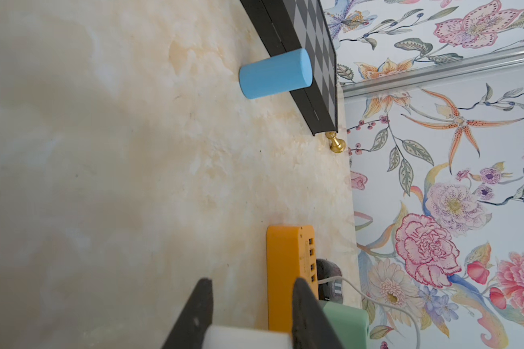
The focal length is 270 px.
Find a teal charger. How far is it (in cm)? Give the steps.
Position in the image: (279, 74)
Endpoints: (270, 57), (280, 92)
Apparent size = sqrt((280 - 270)^2 + (92 - 57)^2) = 36 px
True size ≈ 2.9 cm
Distance from the camera = focal length * true size / apparent size = 270 * 2.9 / 36 = 21.8 cm
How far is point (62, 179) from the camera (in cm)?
10.3
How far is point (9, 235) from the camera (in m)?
0.087
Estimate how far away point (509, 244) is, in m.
0.597
